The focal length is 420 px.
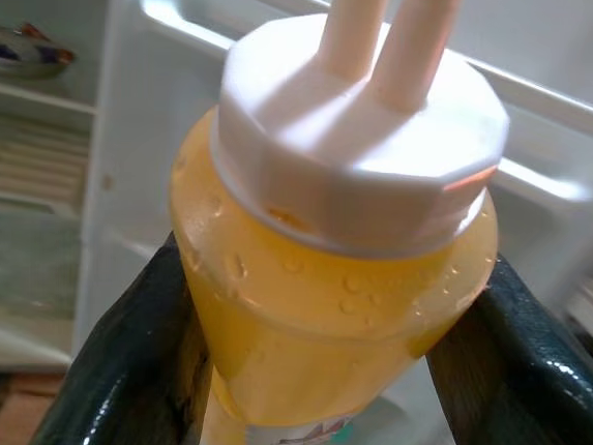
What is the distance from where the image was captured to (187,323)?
0.062 metres

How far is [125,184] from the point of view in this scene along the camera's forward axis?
37.4 cm

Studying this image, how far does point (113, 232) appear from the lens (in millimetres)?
392

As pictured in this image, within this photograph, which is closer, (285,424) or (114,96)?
(285,424)

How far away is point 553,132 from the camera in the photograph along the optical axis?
0.260m

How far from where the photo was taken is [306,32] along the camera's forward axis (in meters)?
0.065

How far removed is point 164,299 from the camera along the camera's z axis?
0.201 feet

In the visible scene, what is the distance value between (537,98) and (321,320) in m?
0.259

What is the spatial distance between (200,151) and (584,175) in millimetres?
270

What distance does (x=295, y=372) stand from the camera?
2.57 inches

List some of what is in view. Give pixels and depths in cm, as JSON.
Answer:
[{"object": "yellow squeeze bottle", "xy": [337, 265], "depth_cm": 5.8}]

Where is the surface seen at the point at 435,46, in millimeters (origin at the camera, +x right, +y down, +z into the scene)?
(18, -23, 54)

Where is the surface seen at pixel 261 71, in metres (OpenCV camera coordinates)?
(-0.005, -0.021, 0.058)

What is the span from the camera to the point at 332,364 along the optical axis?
0.202 feet

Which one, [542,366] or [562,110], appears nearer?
[542,366]

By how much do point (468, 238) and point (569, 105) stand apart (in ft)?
0.789

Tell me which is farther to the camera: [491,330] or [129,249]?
[129,249]

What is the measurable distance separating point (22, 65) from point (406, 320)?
0.628 m
